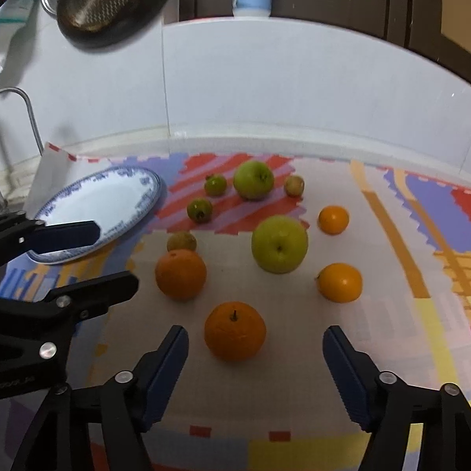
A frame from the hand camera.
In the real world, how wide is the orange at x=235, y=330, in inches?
1.5 in

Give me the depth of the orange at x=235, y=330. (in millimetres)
142 mm

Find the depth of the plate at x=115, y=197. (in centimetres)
29.4 cm

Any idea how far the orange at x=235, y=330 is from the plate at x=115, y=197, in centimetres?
27.6 cm

